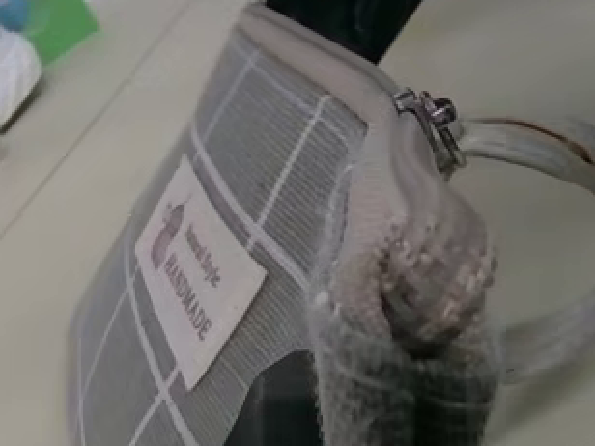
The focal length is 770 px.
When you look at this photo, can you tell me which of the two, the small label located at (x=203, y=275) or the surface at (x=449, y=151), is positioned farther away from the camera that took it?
small label located at (x=203, y=275)
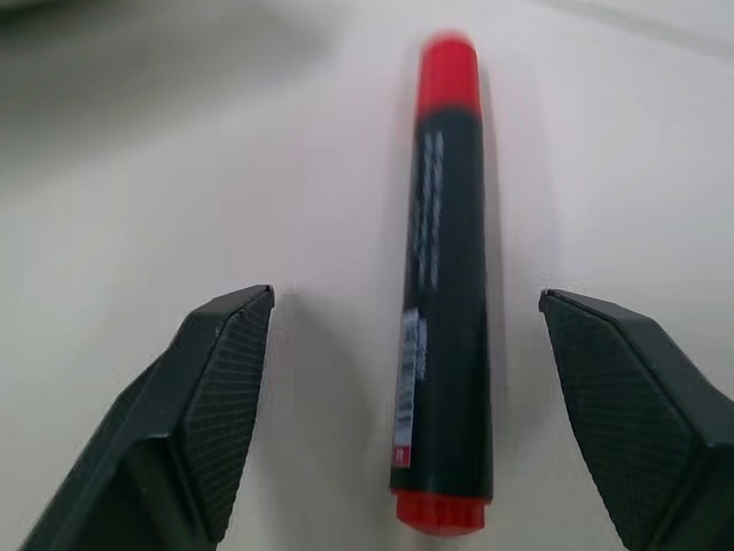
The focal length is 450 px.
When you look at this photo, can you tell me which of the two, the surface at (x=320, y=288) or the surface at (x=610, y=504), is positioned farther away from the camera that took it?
surface at (x=320, y=288)
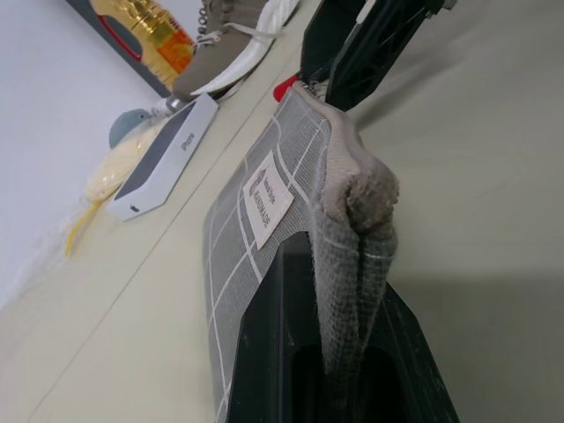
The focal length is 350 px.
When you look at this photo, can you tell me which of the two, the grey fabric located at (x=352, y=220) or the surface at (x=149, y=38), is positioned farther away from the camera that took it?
surface at (x=149, y=38)
